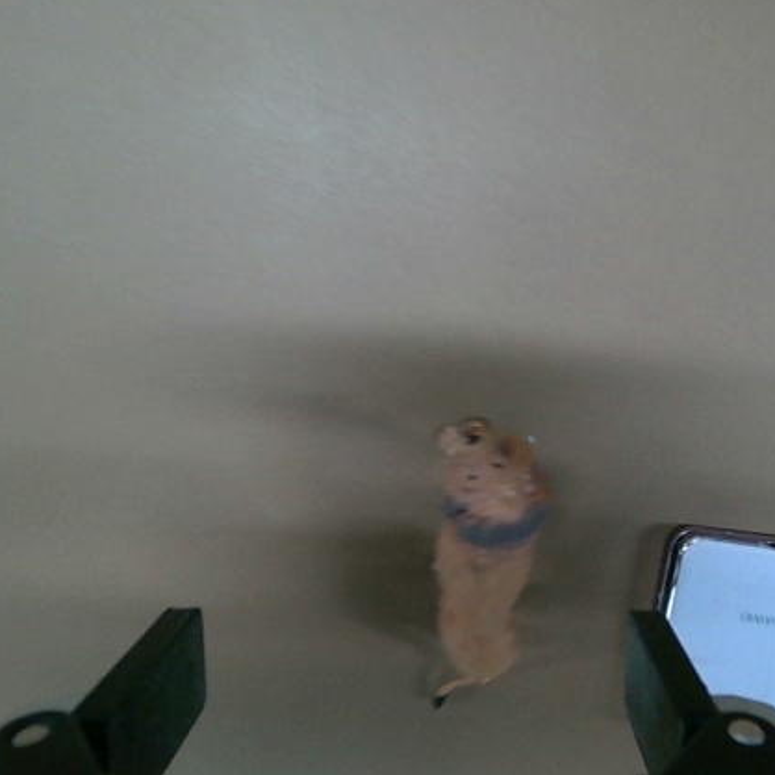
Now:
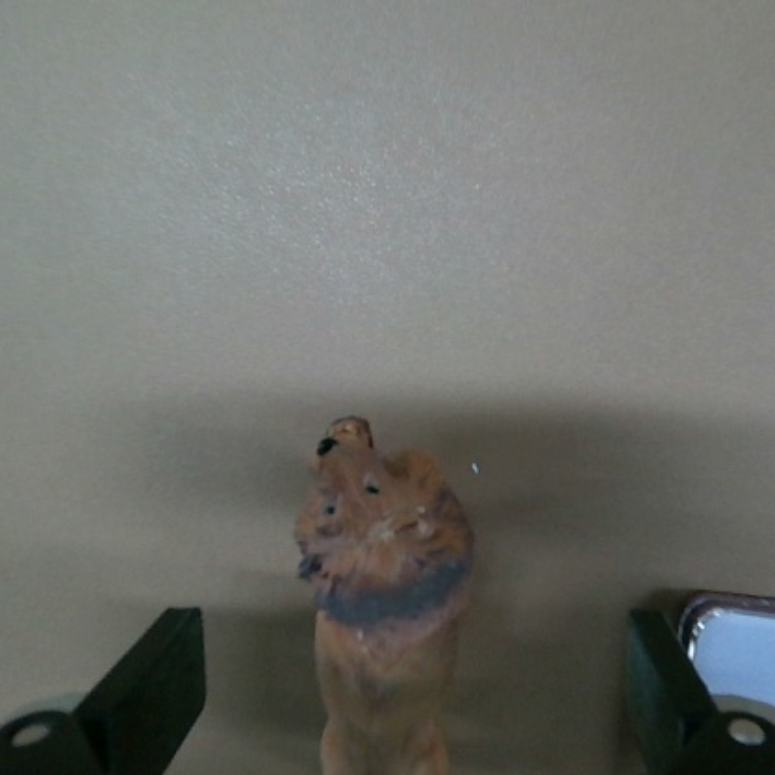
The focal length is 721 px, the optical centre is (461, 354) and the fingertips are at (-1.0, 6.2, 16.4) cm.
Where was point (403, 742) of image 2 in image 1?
[498, 617]
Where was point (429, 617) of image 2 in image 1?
[528, 540]
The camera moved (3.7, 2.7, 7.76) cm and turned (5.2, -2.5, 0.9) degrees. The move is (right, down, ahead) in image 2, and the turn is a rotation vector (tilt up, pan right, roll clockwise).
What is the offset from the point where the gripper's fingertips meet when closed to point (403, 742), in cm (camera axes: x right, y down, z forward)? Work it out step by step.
Same point in image 1: (498, 617)
Lens distortion: small
Without the rotation = (498, 617) rotated by (-5.2, 2.5, -0.9) degrees = (537, 694)
Shift in x = 537 - 403 = 134 px
Pixels from centre = 537 - 461 = 76 px
Depth = (focal length × move right - pixels from centre × move ahead) / shift = (721 × 3.7 - 76 × 7.76) / 134 = (2667.7 - 589.76) / 134 = 2077.94 / 134 = 15.5 cm
Right of the camera = (x - centre x) × depth / focal length = (403 - 461) × 15.5 / 721 = -1.2 cm
Down from the camera = (y - centre y) × depth / focal length = (742 - 354) × 15.5 / 721 = 8.3 cm
Offset = (right, down, depth) - fingertips = (-1.2, 8.3, 15.5) - (-1.0, 6.2, 16.4) = (-0.2, 2.1, -0.9) cm
Would the fingertips close on that exact spot? no
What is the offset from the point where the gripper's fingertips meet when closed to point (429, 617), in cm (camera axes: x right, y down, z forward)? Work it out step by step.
Same point in image 1: (528, 540)
Lens distortion: small
Without the rotation = (528, 540) rotated by (-5.2, 2.5, -0.9) degrees = (566, 611)
Shift in x = 566 - 429 = 137 px
Pixels from centre = 566 - 461 = 105 px
Depth = (focal length × move right - pixels from centre × move ahead) / shift = (721 × 3.7 - 105 × 7.76) / 137 = (2667.7 - 814.8) / 137 = 1852.9 / 137 = 13.5 cm
Right of the camera = (x - centre x) × depth / focal length = (429 - 461) × 13.5 / 721 = -0.6 cm
Down from the camera = (y - centre y) × depth / focal length = (617 - 354) × 13.5 / 721 = 4.9 cm
Offset = (right, down, depth) - fingertips = (-0.6, 4.9, 13.5) - (-1.0, 6.2, 16.4) = (0.4, -1.3, -2.9) cm
Would the fingertips close on that exact spot? maybe
